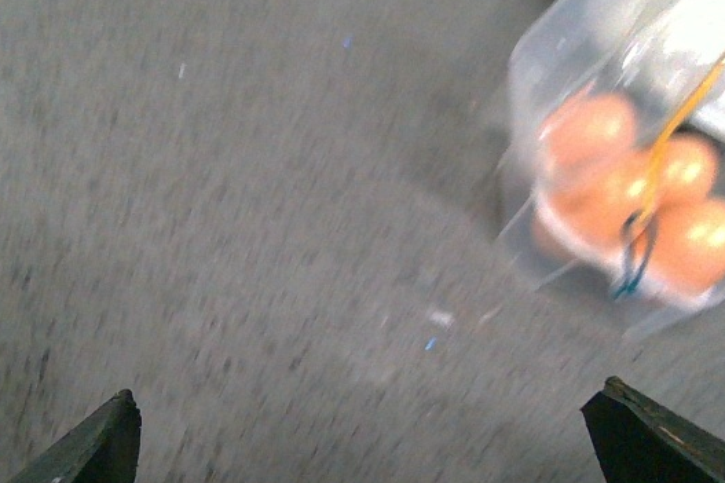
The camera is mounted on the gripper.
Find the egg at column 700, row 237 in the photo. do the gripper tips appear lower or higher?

Lower.

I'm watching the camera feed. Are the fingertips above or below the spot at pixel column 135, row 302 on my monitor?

Below.

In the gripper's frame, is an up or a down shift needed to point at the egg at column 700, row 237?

Down.

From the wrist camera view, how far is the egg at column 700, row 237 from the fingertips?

19.3 cm.

